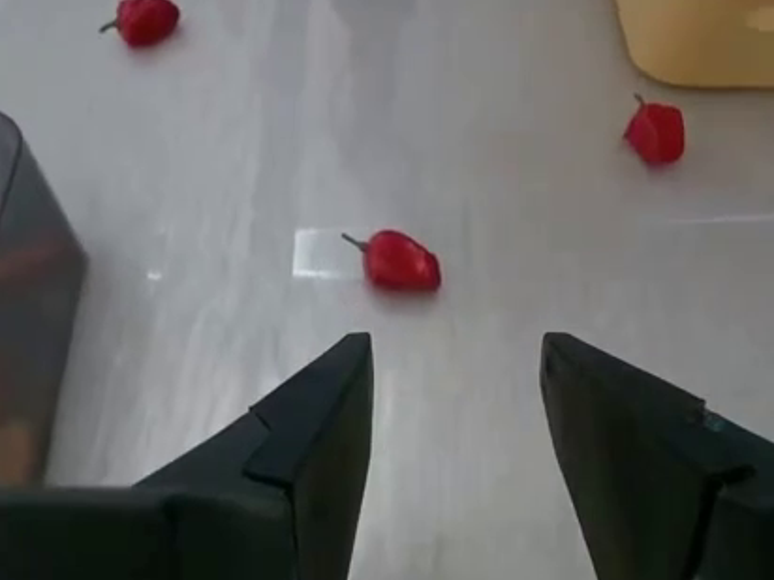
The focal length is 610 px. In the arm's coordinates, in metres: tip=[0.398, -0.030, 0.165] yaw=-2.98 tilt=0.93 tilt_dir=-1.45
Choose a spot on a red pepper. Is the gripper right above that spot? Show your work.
Red pepper: pixel (402, 259)
Where the gripper would land: (413, 531)
Error right in the picture ≈ -0.005 m
Error up in the picture ≈ 0.113 m
Picture right, in the arm's axes = (cos(yaw), sin(yaw)) = (cos(-2.98), sin(-2.98)) = (-0.987, -0.161)
Picture up, in the arm's axes = (-sin(yaw), cos(yaw)) = (0.161, -0.987)
Move = error right × picture right + error up × picture up = -0.005 × (-0.987, -0.161) + 0.113 × (0.161, -0.987) = (0.023, -0.111) m
Goal = tip + move = (0.398, -0.030) + (0.023, -0.111) = (0.421, -0.141) m
Length of the move = √(0.023² + (-0.111)²) = 0.113 m
Lined up (within 0.02 m)? 0.113 ≥ 0.02, so no
